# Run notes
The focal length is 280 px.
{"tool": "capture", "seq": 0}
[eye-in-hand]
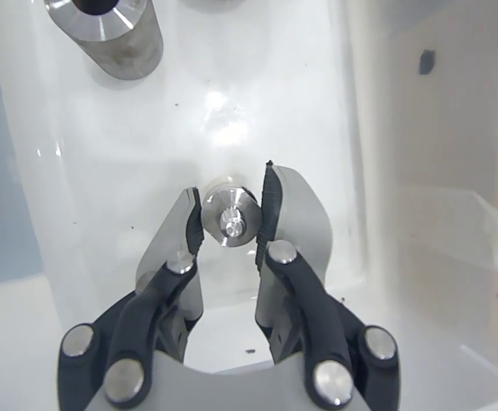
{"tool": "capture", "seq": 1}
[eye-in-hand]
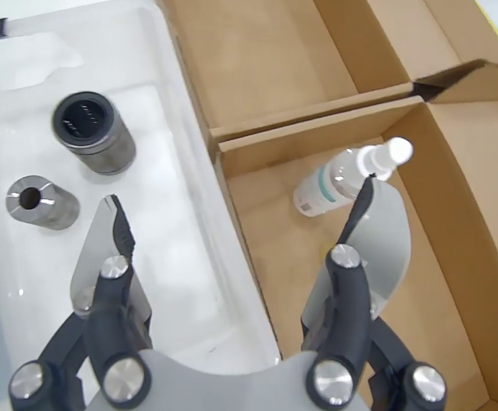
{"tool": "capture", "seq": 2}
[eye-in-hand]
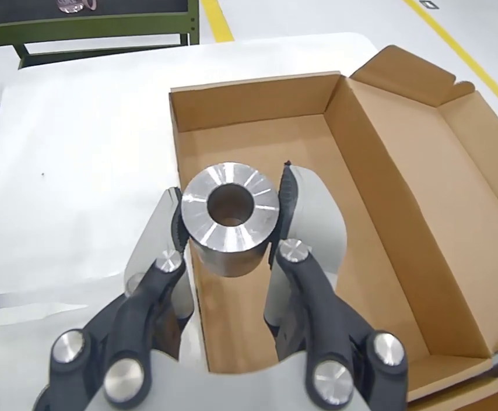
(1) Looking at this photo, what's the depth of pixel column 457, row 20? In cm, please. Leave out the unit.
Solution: 168.3
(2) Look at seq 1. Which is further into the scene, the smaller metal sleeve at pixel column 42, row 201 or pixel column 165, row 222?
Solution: pixel column 165, row 222
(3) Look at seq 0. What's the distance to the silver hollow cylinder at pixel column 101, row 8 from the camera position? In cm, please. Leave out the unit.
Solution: 10.1
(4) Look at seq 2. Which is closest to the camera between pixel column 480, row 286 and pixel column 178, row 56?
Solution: pixel column 480, row 286
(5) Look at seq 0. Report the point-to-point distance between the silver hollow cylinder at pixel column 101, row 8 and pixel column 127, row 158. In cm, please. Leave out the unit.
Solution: 7.3
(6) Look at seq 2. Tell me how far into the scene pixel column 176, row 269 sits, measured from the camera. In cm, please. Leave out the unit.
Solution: 8.6
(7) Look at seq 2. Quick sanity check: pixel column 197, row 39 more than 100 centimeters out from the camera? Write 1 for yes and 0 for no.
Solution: 0
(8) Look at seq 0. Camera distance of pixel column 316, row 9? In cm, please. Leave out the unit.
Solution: 15.1
